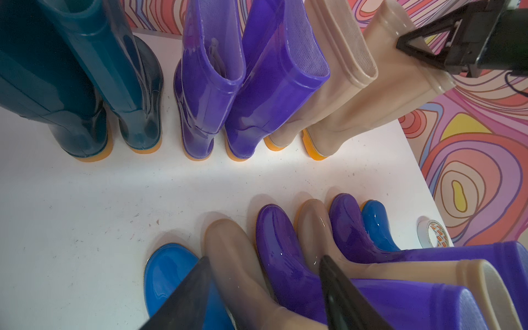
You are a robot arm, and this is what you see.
1. Please estimate how far the beige boot seen at (409,83) lies ahead of the gripper tips along its pointing axis. Answer in millimeters.
238 mm
2. How big is the sideways gap from the hand to the beige boot seen at (409,83), and which way in millimeters?
221 mm right
3. What's the straight-line gap from fingertip to the purple boot seen at (209,74) in millimeters?
130 mm
